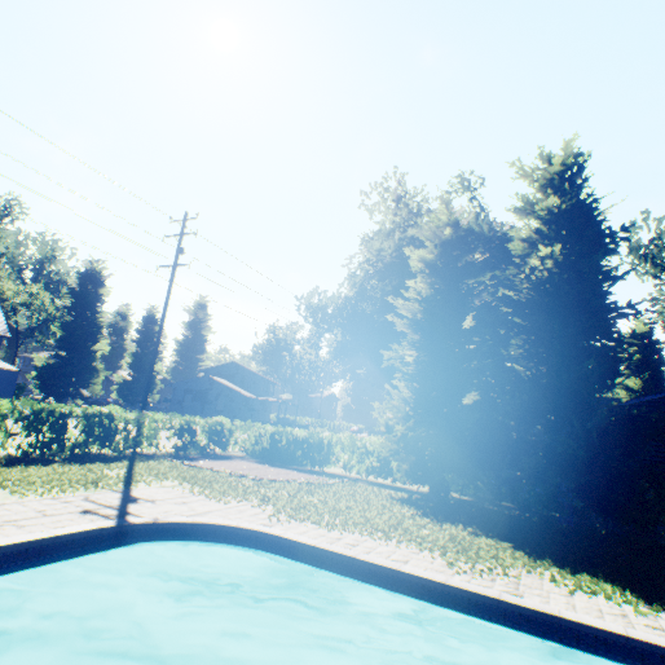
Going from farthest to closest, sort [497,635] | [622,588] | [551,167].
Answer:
[551,167] → [622,588] → [497,635]

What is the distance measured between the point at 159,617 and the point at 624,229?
56.2 ft

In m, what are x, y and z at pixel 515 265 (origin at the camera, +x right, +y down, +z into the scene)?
(15.70, -5.79, 35.71)

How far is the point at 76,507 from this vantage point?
346 inches

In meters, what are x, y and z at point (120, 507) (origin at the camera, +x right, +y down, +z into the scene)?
(-4.69, 3.86, 9.23)

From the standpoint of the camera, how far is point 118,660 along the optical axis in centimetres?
792

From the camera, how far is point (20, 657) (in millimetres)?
6553

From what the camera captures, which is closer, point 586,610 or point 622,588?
point 586,610

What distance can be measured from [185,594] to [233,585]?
37.9 inches

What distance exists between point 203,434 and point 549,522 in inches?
624

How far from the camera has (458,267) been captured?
57.1ft

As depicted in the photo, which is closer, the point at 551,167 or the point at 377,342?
the point at 551,167

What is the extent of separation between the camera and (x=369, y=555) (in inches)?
317

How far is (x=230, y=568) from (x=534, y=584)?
590cm

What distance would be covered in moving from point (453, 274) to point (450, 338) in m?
2.54

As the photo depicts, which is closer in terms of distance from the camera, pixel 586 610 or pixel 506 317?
pixel 586 610

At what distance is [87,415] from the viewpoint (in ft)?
49.9

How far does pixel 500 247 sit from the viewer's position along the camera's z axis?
33.8m

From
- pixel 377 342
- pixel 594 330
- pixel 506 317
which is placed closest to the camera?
pixel 594 330

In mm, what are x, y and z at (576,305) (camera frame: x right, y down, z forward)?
(8244, -927, 14179)

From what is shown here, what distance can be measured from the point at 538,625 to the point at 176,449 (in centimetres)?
1609

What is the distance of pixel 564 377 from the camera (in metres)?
13.6

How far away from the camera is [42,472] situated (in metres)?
11.4
